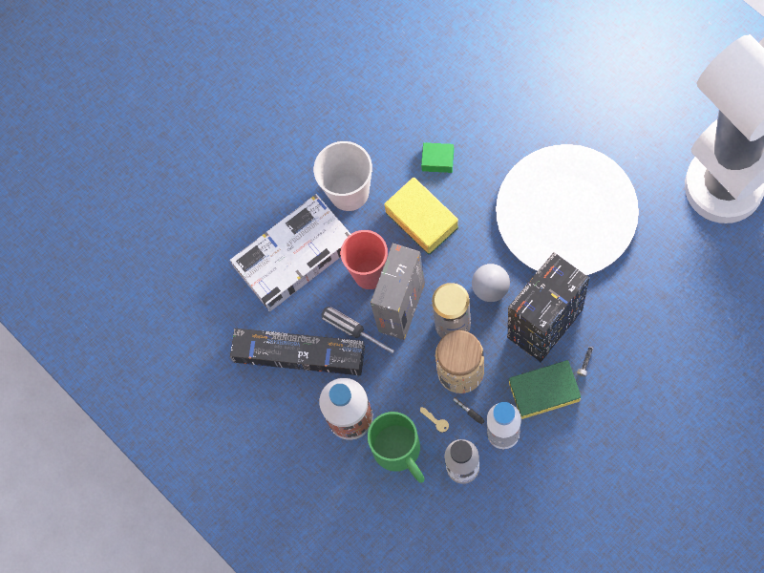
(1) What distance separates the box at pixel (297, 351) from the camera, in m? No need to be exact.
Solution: 2.1
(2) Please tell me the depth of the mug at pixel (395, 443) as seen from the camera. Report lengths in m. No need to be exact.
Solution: 2.1
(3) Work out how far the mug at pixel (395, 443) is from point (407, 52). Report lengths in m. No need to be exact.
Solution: 0.6
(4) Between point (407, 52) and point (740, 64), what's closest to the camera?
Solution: point (740, 64)
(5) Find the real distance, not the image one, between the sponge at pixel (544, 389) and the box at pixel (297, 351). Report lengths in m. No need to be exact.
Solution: 0.4
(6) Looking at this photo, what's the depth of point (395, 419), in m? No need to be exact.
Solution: 2.1
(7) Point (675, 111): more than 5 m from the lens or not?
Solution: No.
